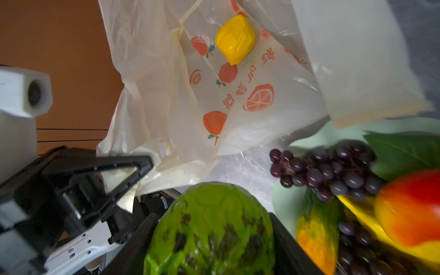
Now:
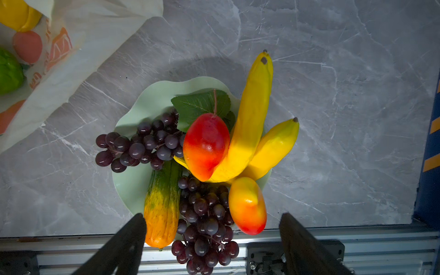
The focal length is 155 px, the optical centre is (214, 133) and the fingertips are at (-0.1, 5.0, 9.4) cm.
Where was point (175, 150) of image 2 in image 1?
[354, 190]
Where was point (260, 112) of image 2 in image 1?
out of view
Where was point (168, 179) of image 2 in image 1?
[328, 215]
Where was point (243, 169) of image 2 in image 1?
out of view
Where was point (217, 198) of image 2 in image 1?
[407, 274]
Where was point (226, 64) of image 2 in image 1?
out of view
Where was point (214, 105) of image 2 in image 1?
[436, 155]
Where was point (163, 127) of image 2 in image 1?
[337, 159]
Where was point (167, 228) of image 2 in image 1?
[326, 268]
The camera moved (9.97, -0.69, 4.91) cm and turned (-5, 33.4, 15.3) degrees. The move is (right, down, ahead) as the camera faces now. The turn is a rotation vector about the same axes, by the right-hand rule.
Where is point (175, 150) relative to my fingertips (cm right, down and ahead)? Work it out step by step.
In image 1: (354, 190)
Lens distortion: small
With the camera's turn undone = (354, 190) rotated by (5, -33.4, -15.3) degrees = (243, 144)
Parallax in x = 243 - 175 = 68 px
Pixels from centre = 243 - 214 = 29 px
Depth = (focal length × move right - pixels from centre × move ahead) / parallax = (155 × 9.97 - 29 × 4.91) / 68 = (1545.35 - 142.39) / 68 = 1402.96 / 68 = 20.6 cm
Right of the camera = (x - centre x) × depth / focal length = (175 - 214) × 20.6 / 155 = -5.2 cm
Down from the camera = (y - centre y) × depth / focal length = (150 - 133) × 20.6 / 155 = 2.3 cm
Offset = (right, down, depth) - fingertips = (-5.2, 2.3, 20.6) - (-0.1, 5.0, 9.4) = (-5.1, -2.7, 11.2) cm
Between the fingers? no
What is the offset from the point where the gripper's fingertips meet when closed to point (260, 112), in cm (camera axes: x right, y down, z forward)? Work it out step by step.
In image 1: out of view, so can't triangulate
Estimated depth ≈ 13.4 cm
Right of the camera = (x - centre x) × depth / focal length = (260 - 214) × 13.4 / 155 = 4.0 cm
Down from the camera = (y - centre y) × depth / focal length = (112 - 133) × 13.4 / 155 = -1.8 cm
Offset = (right, down, depth) - fingertips = (4.0, -1.8, 13.4) - (-0.1, 5.0, 9.4) = (4.1, -6.8, 4.0) cm
Between the fingers? no
